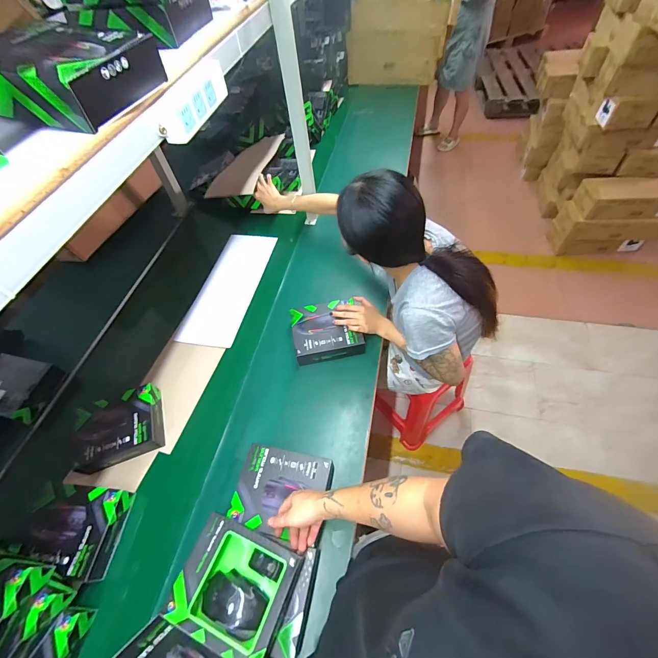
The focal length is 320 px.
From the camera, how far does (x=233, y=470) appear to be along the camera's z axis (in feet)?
2.39

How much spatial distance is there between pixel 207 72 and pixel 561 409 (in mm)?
1783

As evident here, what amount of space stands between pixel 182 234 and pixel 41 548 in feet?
3.41

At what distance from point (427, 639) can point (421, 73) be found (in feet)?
6.87

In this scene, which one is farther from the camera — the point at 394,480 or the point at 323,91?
the point at 323,91

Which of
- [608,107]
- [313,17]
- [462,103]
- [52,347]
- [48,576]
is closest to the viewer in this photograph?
[48,576]

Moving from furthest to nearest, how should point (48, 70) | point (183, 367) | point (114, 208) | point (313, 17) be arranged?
point (313, 17) → point (114, 208) → point (183, 367) → point (48, 70)

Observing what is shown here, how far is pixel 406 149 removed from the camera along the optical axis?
1392mm

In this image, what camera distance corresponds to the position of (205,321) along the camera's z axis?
3.239 ft

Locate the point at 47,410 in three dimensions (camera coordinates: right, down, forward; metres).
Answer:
(-0.736, 0.214, 0.844)

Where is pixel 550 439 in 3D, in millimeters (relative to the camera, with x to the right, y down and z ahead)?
(917, 460, 1337)

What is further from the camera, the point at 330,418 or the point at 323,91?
the point at 323,91

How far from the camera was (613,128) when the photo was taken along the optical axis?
150.8 centimetres

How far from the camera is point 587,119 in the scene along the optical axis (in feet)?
5.09

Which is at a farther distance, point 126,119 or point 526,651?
point 126,119

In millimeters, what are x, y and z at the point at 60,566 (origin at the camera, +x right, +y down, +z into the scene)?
(-497, 441, 598)

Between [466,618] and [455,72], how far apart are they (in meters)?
2.73

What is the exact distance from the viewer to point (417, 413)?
119.3 centimetres

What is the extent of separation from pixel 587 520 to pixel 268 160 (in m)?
1.28

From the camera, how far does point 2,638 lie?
0.49 m

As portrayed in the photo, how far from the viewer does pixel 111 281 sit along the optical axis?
118.9cm

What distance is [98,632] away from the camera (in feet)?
2.00

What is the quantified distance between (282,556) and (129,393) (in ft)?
1.78
